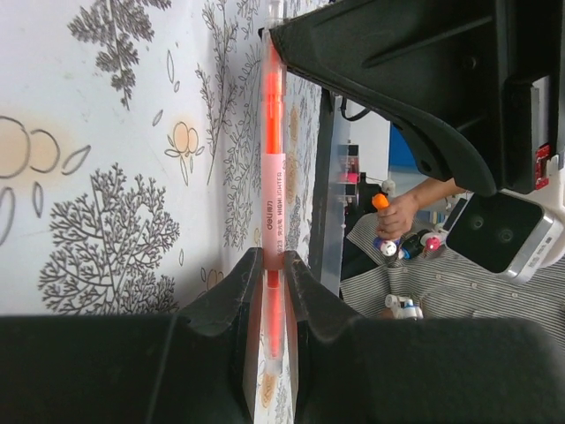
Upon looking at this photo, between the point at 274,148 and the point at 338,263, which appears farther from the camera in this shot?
the point at 338,263

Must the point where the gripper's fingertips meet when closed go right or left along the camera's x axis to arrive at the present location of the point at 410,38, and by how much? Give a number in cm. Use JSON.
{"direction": "right", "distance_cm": 5.3}

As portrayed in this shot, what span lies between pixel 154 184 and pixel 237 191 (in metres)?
0.067

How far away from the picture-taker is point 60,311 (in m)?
0.073

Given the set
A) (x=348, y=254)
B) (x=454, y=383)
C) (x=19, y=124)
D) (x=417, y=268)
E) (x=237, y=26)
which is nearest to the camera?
(x=454, y=383)

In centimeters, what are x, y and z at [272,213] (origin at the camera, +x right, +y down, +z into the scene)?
(-0.1, -0.1, 14.1)

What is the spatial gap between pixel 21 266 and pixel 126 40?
0.060 metres

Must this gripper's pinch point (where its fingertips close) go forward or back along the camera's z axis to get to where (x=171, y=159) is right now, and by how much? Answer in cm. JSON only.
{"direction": "back", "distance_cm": 3.8}

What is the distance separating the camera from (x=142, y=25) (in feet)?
0.306

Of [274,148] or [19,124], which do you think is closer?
[19,124]

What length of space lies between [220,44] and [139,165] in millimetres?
72

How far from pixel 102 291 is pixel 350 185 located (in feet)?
2.822

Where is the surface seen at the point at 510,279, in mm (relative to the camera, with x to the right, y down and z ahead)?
(124, 34, 180)

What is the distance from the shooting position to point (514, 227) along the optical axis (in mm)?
179

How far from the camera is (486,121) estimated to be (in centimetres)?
14.8

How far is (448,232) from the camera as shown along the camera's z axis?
20.8cm

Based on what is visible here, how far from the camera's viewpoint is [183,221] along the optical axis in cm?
12.0

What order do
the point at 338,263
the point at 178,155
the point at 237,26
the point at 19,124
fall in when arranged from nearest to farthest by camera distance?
the point at 19,124, the point at 178,155, the point at 237,26, the point at 338,263

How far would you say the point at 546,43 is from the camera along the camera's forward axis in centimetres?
12.8

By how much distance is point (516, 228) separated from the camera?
0.178m

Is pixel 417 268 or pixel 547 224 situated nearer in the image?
pixel 547 224

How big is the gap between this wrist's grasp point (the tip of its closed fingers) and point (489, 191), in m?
0.105

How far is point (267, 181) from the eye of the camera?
13.8 cm

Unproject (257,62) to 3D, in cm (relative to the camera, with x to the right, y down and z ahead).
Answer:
(-1.0, -8.1, 18.3)

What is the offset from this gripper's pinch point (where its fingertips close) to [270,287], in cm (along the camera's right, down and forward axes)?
(-0.1, 1.3, 0.1)

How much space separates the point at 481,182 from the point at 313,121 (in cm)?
22.5

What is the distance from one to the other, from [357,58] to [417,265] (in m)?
0.849
